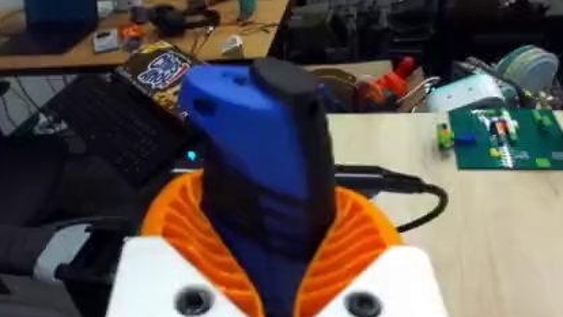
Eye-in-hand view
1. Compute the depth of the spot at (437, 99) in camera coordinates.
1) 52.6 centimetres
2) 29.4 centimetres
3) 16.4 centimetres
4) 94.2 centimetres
4)
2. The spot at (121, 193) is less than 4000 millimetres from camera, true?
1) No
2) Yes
2)
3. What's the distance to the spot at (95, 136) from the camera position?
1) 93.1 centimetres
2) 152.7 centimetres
1)
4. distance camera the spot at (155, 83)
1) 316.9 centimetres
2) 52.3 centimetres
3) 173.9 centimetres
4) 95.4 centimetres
4)
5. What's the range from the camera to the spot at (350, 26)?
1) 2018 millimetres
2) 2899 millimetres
2)
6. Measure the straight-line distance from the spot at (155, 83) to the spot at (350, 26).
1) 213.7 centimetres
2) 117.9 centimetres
1)
